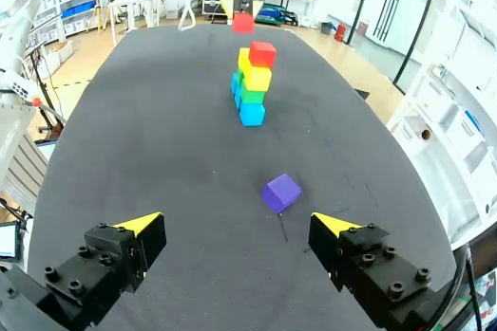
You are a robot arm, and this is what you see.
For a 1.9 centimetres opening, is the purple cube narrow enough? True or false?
False.

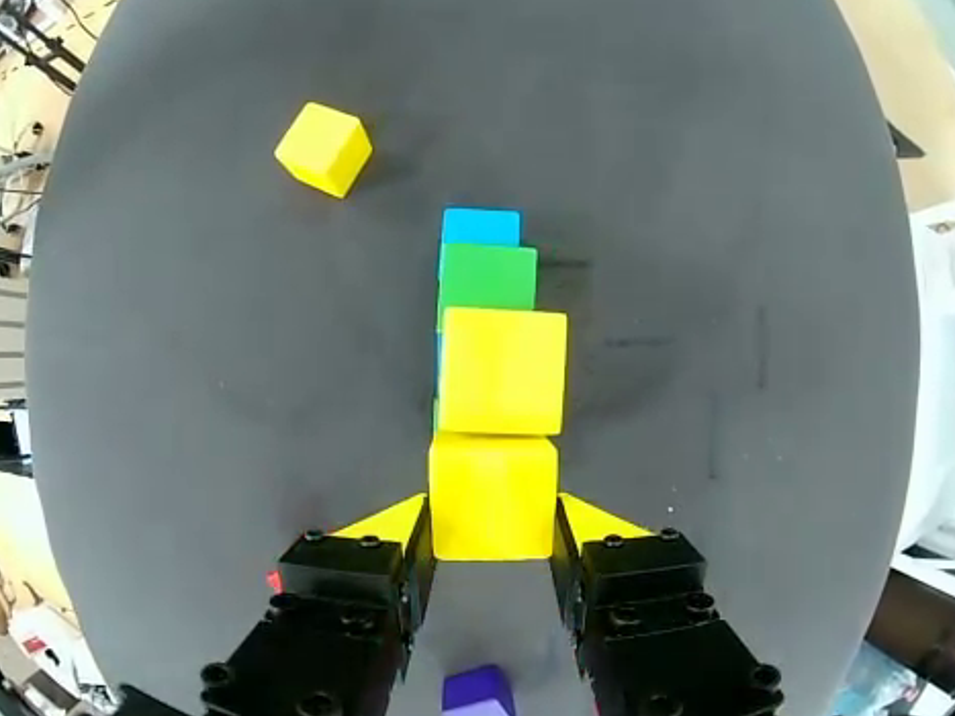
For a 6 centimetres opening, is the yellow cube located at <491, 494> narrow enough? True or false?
True.

